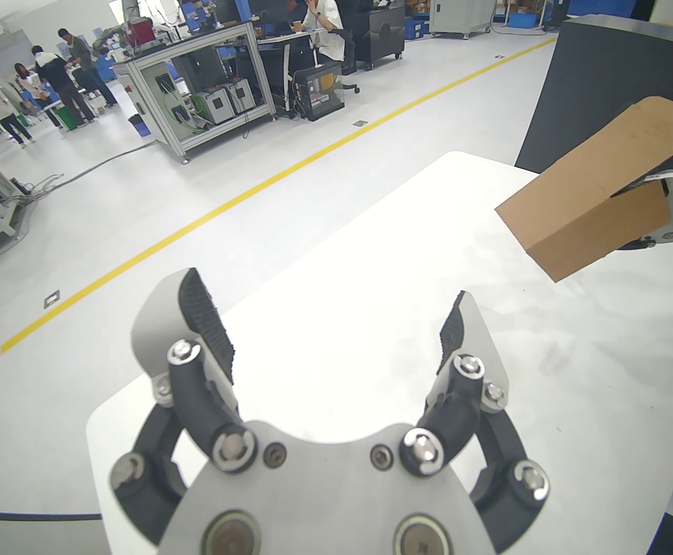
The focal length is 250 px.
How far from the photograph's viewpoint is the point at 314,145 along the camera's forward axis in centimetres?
228.2

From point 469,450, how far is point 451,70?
4252 millimetres

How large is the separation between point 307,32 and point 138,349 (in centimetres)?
321.4

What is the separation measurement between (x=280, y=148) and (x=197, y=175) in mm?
810

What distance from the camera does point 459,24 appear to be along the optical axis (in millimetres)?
4006

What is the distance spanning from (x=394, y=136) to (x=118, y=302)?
241.5 cm

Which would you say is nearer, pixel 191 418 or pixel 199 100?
pixel 191 418

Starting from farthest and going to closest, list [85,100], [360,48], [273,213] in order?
[85,100] > [360,48] > [273,213]

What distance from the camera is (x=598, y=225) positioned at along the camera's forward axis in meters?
0.218

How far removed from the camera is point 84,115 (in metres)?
4.466

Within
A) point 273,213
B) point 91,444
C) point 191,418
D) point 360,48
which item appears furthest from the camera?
point 360,48

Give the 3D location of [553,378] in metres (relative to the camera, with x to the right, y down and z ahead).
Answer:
(0.293, 0.127, 0.309)

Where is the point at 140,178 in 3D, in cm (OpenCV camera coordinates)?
(-192.9, -104.9, 249.8)

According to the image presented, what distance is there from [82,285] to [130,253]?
0.369 metres

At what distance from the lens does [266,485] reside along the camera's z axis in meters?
0.056

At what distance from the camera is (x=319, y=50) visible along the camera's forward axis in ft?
8.469

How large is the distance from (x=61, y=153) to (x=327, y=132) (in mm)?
4544

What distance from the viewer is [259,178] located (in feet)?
6.786

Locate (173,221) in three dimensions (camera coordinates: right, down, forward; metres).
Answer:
(-1.191, -0.458, 1.910)

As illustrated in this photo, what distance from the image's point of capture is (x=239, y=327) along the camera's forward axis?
1.448 ft

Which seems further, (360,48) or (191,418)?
(360,48)

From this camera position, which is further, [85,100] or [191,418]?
[85,100]

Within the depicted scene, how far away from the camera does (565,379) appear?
11.97 inches
